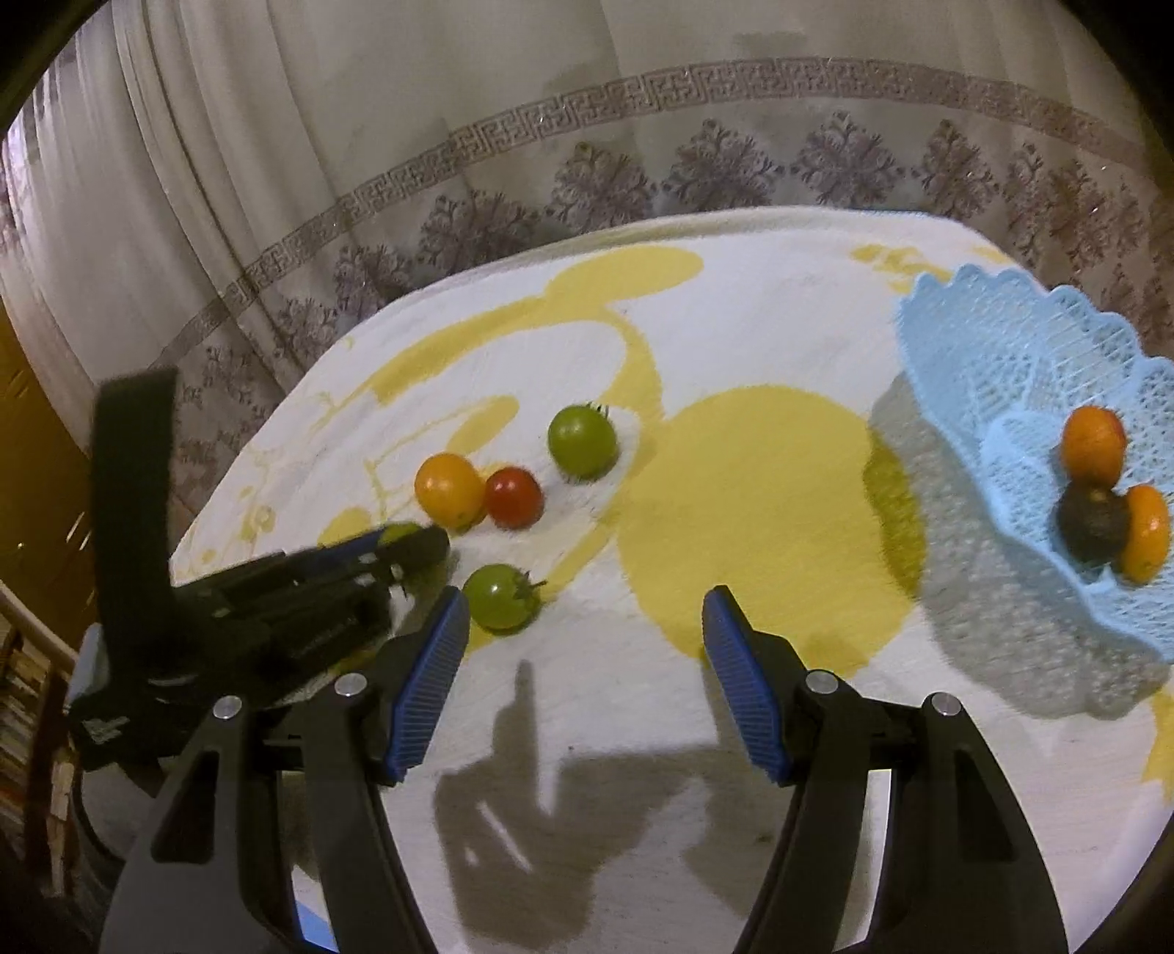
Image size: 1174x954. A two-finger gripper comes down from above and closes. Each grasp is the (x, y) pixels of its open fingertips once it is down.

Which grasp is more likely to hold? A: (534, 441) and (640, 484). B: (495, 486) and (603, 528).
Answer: A

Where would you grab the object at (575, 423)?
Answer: [[539, 438], [644, 476]]

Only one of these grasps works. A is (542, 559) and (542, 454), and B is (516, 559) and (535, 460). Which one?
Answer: B

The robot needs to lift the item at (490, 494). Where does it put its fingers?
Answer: [[512, 564], [517, 462]]

